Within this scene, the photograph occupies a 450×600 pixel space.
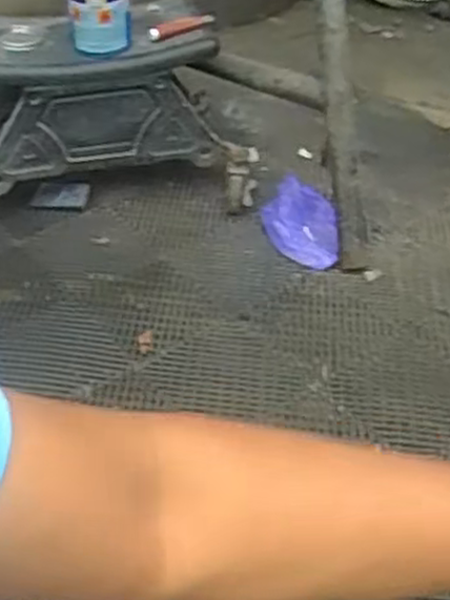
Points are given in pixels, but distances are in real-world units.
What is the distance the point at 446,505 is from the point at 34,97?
1154 millimetres

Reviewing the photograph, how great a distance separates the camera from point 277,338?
1.308 m

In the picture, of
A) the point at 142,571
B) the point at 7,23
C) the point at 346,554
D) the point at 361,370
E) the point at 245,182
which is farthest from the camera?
the point at 245,182

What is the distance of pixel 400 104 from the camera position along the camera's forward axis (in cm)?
195.2

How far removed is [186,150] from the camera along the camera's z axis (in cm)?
152.5

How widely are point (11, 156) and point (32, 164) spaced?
4.1 cm

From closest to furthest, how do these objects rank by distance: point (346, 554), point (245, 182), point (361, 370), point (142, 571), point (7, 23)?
point (142, 571) < point (346, 554) < point (361, 370) < point (7, 23) < point (245, 182)

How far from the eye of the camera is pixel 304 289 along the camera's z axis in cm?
140.1

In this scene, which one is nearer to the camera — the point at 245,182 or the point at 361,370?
the point at 361,370

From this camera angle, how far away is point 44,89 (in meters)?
1.340

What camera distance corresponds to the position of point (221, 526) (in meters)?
0.343

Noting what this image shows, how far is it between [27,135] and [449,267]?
0.799m

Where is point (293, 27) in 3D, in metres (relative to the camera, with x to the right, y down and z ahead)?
(0.188, -0.772, 2.277)

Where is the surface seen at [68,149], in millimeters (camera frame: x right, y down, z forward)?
(-288, -275, 1417)

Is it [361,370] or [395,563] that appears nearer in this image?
[395,563]

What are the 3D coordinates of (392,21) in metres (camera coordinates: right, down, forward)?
(0.477, -0.807, 2.360)

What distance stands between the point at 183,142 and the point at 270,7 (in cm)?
118.0

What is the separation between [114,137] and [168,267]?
0.888 feet

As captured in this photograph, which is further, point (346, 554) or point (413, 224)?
point (413, 224)

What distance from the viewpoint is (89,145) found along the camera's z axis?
4.741 ft

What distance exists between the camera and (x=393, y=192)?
5.284ft

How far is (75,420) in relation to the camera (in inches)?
13.19

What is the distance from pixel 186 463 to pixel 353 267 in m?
1.112
